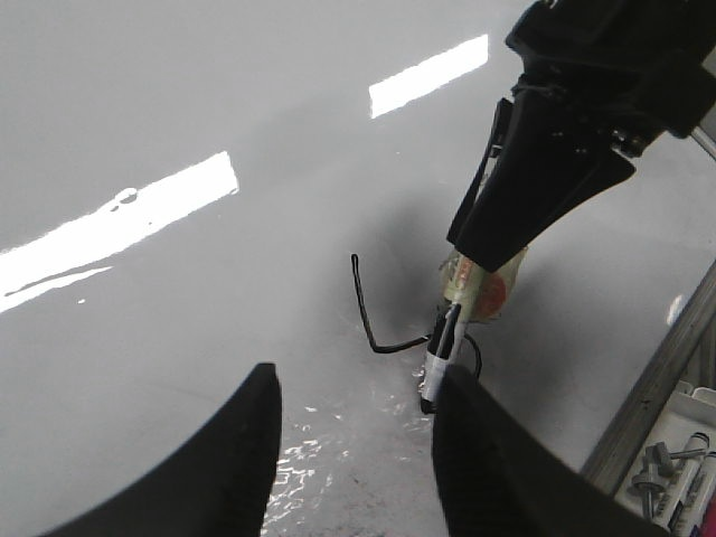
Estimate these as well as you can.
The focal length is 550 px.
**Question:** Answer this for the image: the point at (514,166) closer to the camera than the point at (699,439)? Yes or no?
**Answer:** Yes.

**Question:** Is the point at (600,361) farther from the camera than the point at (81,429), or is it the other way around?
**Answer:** The point at (600,361).

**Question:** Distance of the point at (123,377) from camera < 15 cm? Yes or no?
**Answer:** No.

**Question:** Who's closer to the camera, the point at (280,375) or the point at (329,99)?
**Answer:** The point at (280,375).

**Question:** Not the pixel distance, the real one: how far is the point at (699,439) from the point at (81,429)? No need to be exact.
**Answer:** About 52 cm.

